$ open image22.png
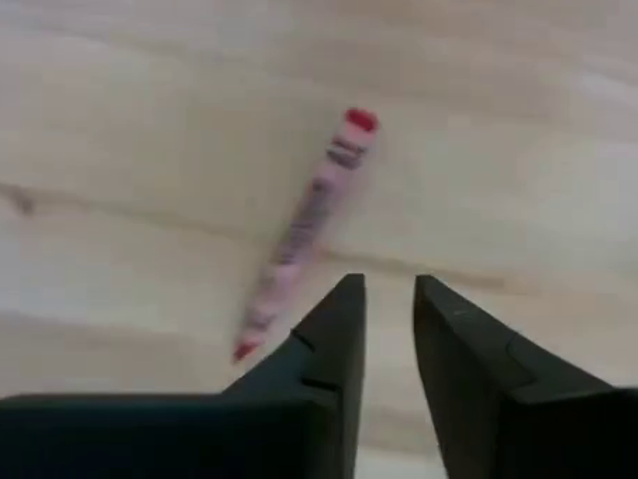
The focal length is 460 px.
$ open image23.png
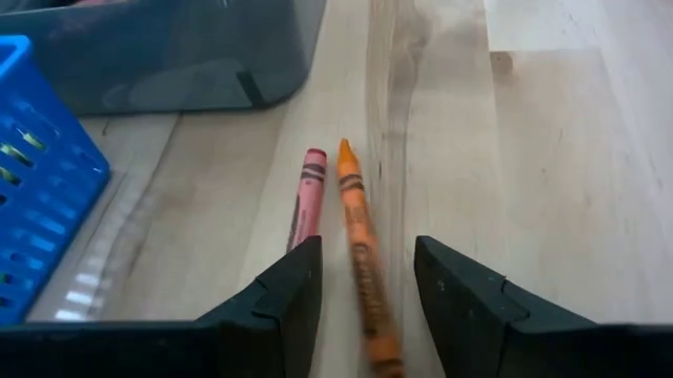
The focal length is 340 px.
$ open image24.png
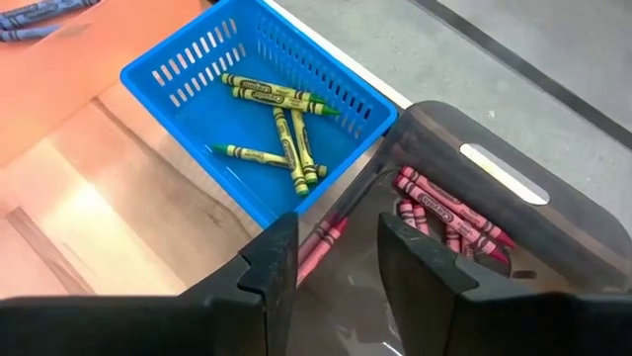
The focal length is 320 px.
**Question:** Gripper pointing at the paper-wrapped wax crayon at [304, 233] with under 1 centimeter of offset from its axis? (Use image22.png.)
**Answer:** No

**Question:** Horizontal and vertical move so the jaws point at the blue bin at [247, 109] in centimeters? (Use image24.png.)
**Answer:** Left: 6.5 centimeters; up: 1.4 centimeters

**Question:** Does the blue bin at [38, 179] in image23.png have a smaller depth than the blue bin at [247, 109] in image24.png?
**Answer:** Yes

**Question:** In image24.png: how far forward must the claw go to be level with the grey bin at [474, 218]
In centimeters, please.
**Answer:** Around 10.4 centimeters

